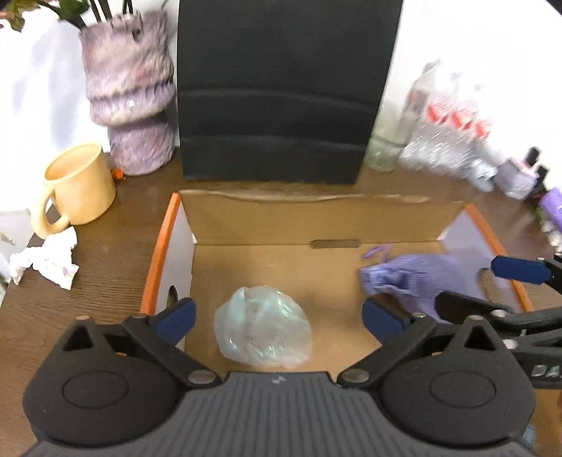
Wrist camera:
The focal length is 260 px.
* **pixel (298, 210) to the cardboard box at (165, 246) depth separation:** 2.6 inches.
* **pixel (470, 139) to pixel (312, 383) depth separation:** 12.8 inches.
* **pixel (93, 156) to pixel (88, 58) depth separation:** 2.9 inches.
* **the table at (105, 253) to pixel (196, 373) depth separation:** 7.5 inches.
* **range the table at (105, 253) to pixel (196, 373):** 10.2 inches.
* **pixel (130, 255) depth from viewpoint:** 9.9 inches.
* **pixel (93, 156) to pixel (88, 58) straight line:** 5.3 inches.
